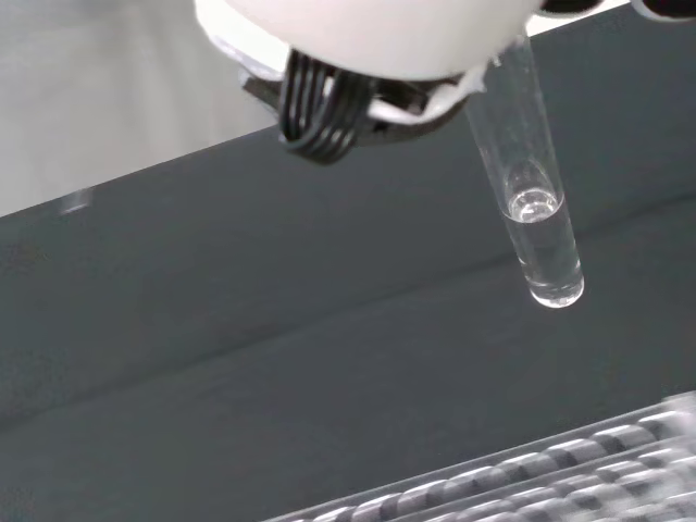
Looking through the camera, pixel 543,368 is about 44.1 cm away.
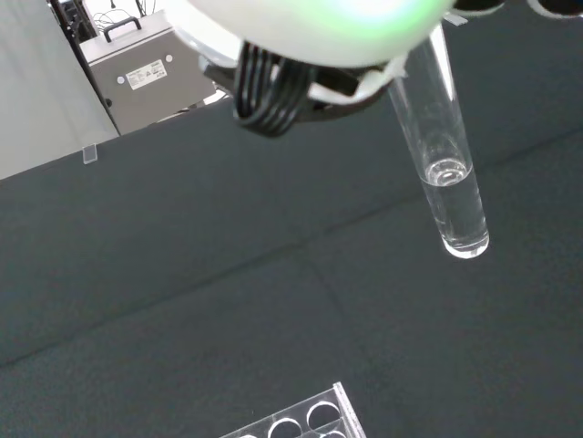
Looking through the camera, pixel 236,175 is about 63.6 cm away.
